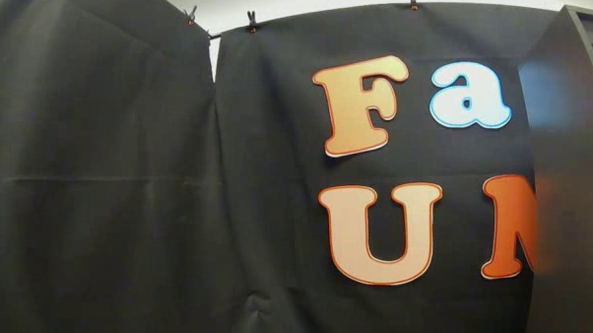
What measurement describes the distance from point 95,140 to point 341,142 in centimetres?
63.9

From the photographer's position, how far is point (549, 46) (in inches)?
15.95

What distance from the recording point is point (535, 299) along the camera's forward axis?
0.516m

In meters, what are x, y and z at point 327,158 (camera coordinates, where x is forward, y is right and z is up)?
(0.911, 0.089, 0.028)

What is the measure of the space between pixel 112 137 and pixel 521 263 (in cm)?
104.2

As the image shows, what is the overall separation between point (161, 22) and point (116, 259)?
2.272 feet

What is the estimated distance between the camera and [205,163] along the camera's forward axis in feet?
2.892

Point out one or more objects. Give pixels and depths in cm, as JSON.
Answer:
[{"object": "grey cabinet", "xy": [568, 210], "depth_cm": 40.3}]

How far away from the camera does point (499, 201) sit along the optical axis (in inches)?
27.58

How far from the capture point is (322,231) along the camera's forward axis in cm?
89.6

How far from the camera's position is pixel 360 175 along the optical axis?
0.870m

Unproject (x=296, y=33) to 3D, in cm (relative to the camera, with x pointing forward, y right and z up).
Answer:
(100.7, -1.2, 52.3)

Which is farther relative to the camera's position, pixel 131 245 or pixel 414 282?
pixel 414 282

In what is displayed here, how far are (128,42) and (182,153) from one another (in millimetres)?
356

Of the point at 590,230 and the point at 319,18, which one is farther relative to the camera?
the point at 319,18

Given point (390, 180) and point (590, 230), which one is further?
point (390, 180)

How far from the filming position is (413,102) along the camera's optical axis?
845 mm

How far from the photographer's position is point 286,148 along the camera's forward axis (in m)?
0.964
